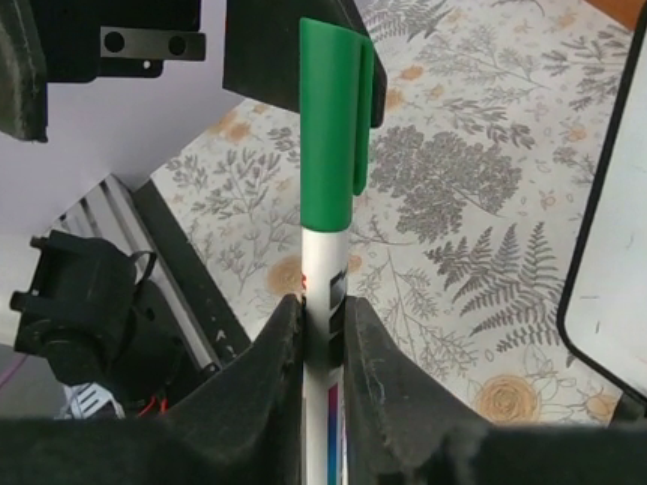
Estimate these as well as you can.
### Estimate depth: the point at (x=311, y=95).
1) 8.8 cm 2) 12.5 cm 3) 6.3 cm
2

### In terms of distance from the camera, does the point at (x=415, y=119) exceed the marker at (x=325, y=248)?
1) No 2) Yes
2

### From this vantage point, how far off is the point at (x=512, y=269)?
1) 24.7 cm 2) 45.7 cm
2

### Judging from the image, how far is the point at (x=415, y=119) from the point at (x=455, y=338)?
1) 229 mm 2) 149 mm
1

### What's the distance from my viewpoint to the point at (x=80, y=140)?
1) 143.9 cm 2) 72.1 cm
2

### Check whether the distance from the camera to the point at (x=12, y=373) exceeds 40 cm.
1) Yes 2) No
1

